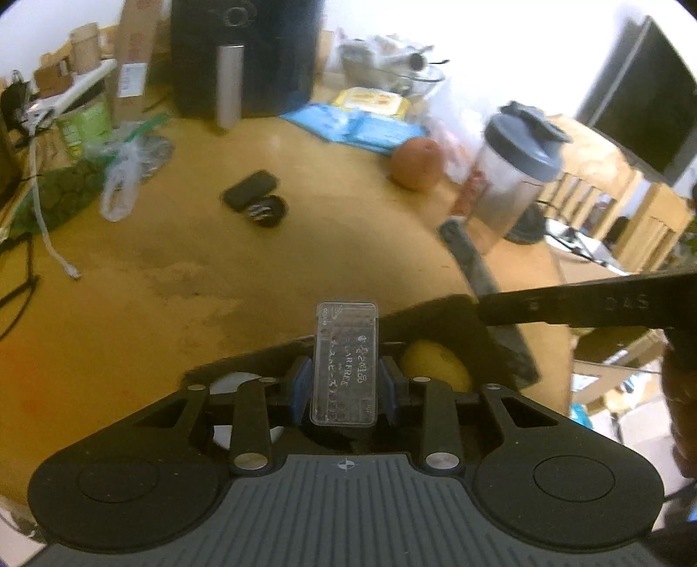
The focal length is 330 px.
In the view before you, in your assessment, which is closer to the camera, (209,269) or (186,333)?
(186,333)

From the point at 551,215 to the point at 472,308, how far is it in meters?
0.578

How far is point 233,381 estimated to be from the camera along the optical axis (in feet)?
0.649

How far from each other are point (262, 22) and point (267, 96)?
13.7 centimetres

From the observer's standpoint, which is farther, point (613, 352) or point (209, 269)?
point (613, 352)

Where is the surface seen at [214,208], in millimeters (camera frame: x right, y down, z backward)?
(-158, -100, -361)

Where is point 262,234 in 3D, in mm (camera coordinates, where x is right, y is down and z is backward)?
(-93, -64, -353)

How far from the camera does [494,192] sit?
0.983ft

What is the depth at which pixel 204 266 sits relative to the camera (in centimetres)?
31.7

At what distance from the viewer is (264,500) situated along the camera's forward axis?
47 millimetres

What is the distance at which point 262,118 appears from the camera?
19.16 inches

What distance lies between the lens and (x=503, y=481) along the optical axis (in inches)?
1.90

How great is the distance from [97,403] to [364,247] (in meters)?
0.329

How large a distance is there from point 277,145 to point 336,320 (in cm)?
37.9

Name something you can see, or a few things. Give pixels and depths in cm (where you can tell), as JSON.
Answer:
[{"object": "dark box", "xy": [440, 323], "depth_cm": 29.4}, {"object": "worktop", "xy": [218, 279], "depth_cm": 31.2}, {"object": "clear plastic case", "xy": [345, 362]}]

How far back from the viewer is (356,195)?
1.366 feet

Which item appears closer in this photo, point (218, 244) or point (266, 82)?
point (218, 244)

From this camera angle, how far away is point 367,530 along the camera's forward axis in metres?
0.041
